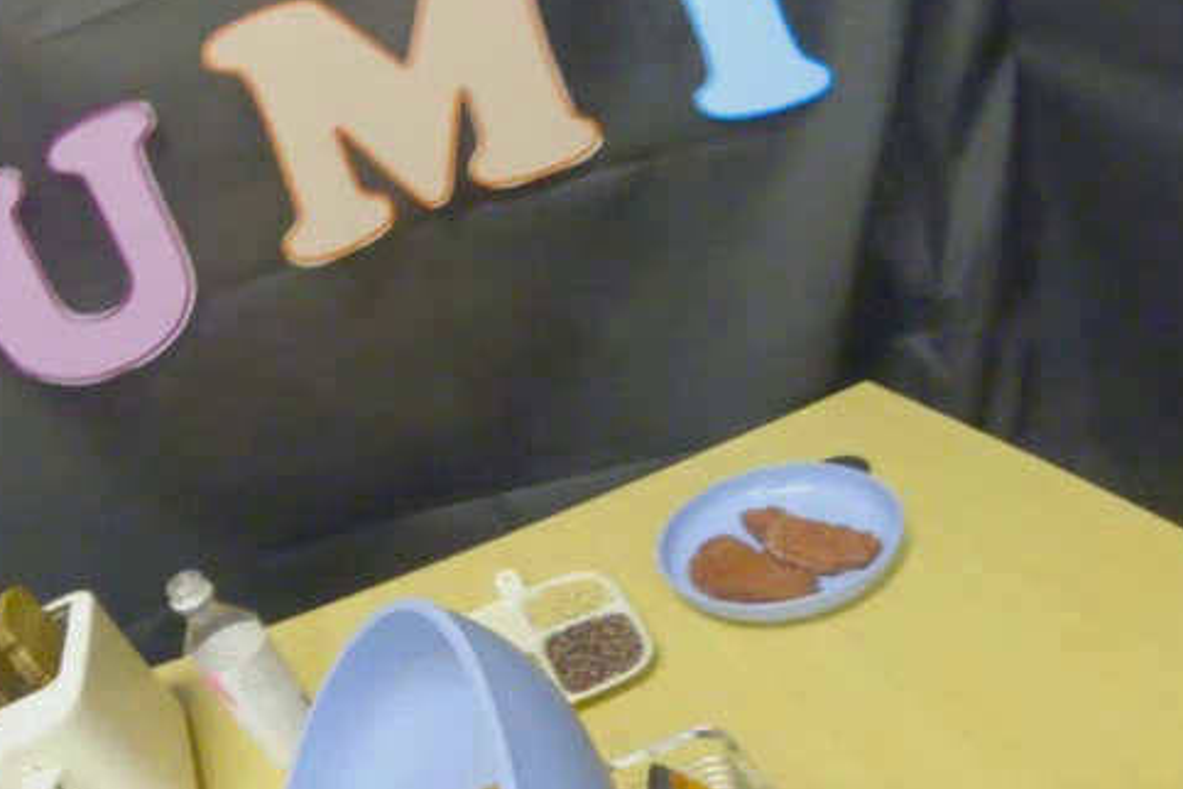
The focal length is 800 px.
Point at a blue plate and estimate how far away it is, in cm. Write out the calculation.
Pixel: (814, 488)
Endpoints: (660, 568), (902, 519)
Size in pixels = sqrt((902 - 660)^2 + (568 - 519)^2) = 247 px
Actual size: about 20.8 cm
Depth = focal length * actual size / size in pixels = 800 * 20.8 / 247 = 67.4 cm
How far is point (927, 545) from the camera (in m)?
0.62
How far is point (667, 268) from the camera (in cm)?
88.7
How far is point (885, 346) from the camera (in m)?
0.97
